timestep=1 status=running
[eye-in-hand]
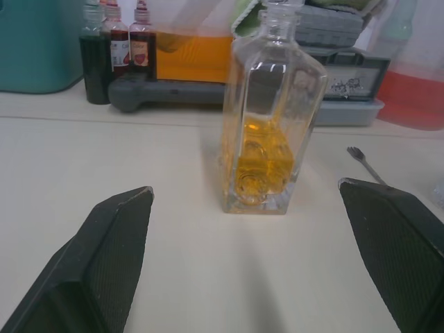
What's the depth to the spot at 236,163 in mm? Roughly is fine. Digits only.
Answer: 204
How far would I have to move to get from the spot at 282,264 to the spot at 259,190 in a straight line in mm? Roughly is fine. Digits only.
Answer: 58
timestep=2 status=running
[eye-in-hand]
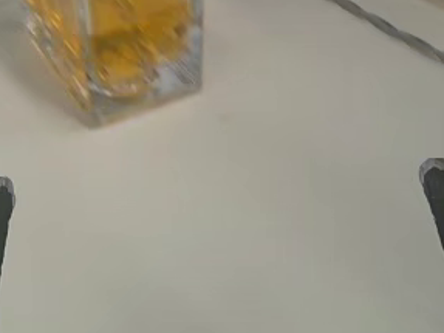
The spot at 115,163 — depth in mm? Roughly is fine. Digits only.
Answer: 223
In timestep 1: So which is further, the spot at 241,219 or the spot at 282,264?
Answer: spot at 241,219
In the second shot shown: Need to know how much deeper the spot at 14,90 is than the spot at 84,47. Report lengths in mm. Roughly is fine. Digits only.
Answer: 36
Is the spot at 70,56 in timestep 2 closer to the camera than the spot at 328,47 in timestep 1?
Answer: Yes.
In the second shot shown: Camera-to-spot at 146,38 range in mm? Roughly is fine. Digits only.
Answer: 228
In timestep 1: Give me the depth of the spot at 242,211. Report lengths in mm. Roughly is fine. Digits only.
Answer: 212
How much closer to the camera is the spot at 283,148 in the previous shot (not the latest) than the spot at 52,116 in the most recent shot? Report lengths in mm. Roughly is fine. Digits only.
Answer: 42
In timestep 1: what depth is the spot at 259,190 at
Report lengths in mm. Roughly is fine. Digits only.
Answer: 211
